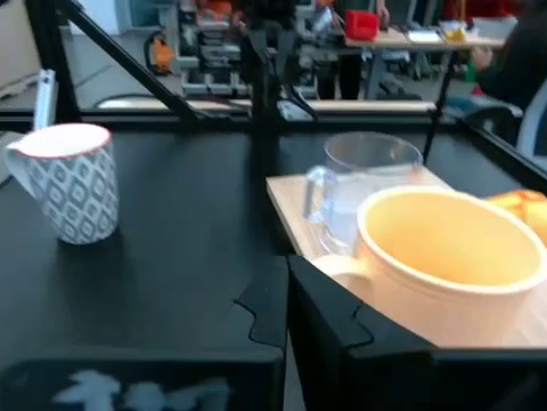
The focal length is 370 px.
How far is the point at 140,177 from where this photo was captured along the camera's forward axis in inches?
20.06

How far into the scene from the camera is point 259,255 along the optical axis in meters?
0.38

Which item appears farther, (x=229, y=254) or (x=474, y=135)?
(x=474, y=135)

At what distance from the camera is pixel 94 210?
0.36 m

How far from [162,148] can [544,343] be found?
1.729 feet

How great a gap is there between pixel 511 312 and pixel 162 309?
24.9 cm

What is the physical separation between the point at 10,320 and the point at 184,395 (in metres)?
0.34

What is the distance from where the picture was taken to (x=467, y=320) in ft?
0.54

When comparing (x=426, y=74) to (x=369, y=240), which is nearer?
(x=369, y=240)

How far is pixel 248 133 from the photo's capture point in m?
0.66

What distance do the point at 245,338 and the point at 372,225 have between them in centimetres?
15.8

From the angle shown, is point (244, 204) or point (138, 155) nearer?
point (244, 204)

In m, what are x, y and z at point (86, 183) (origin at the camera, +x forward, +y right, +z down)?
(0.338, -0.178, -0.021)

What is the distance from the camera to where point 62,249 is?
0.37 meters

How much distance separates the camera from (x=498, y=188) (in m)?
0.51

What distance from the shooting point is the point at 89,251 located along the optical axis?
1.210ft

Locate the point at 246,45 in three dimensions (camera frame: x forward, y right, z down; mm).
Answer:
(439, -32, -191)
